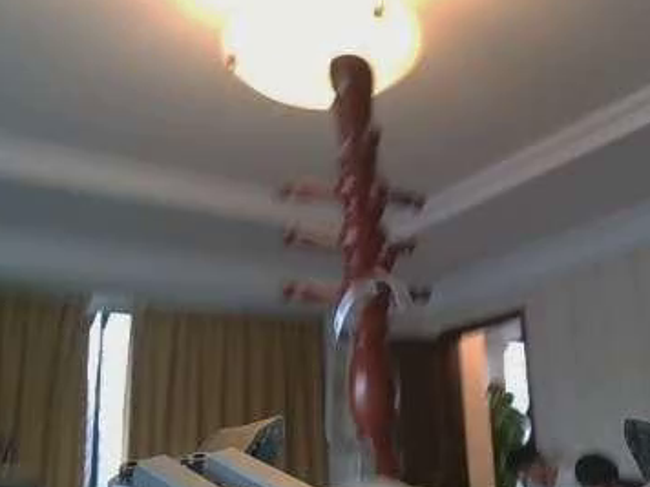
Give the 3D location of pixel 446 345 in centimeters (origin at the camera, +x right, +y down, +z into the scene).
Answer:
(95.6, 80.4, 552.3)

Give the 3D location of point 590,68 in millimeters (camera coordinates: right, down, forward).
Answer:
(1122, -745, 2922)

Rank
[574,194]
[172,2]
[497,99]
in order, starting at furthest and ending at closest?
1. [574,194]
2. [497,99]
3. [172,2]

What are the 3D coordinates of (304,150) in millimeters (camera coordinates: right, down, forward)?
(-96, -467, 3665)

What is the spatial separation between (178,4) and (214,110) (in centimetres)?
75.0

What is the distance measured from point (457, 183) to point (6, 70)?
91.14 inches

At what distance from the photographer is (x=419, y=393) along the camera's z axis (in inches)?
209.13

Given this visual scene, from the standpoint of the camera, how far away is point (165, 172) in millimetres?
3833

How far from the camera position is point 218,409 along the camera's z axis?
17.476ft

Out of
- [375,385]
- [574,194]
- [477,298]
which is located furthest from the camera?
[477,298]

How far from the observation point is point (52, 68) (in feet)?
9.488

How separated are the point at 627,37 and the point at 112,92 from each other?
6.841ft

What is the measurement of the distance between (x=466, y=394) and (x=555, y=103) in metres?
2.885

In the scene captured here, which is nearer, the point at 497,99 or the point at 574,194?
the point at 497,99

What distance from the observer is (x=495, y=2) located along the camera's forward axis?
99.42 inches

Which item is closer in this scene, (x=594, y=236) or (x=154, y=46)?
(x=154, y=46)

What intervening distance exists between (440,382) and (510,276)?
3.287ft

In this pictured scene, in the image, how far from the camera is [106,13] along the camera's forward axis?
8.514ft

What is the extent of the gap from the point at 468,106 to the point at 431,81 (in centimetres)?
30.0

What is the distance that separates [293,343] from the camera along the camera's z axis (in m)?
5.714

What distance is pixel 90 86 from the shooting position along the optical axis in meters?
3.027

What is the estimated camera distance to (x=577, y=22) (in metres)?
2.620

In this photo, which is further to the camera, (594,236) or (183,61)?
(594,236)
